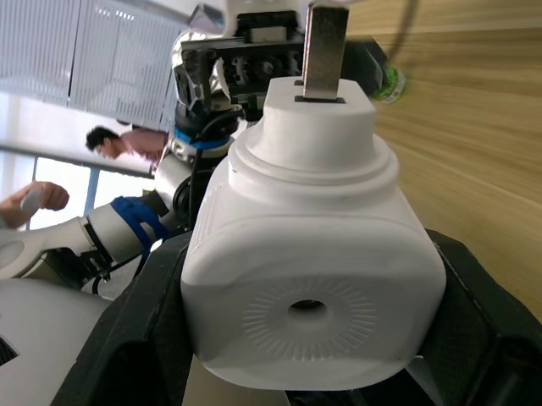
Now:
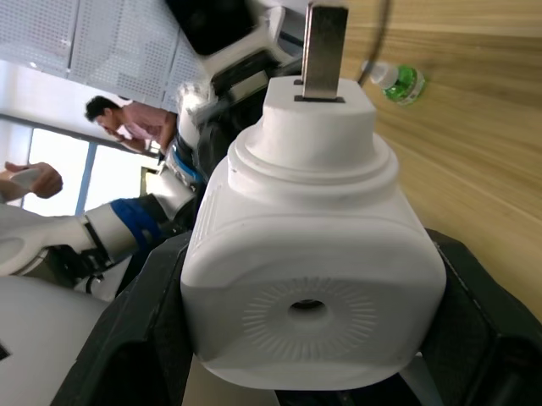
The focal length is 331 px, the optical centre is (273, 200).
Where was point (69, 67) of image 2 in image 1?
[68, 95]
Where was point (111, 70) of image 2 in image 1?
[109, 96]
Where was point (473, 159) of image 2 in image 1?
[456, 147]
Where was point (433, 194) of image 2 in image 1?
[422, 184]
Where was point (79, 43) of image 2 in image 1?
[78, 73]
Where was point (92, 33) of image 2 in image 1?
[90, 62]
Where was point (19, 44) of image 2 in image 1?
[21, 77]
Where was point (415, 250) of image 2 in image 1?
on the gripper
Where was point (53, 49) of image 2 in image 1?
[54, 80]
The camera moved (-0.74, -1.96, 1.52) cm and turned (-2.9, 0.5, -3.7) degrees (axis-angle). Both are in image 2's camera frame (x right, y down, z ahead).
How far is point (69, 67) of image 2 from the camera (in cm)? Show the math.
In image 1: (68, 95)
Lens distortion: too large to triangulate
Depth ~ 122.4 cm
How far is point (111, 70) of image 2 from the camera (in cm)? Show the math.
In image 1: (109, 96)
Lens distortion: small
With the camera's turn undone = (109, 96) rotated by (2.9, -0.5, 3.7) degrees = (110, 66)
Shift in y = 66 - 70 = -4 px, too small to triangulate
Depth ~ 127.3 cm
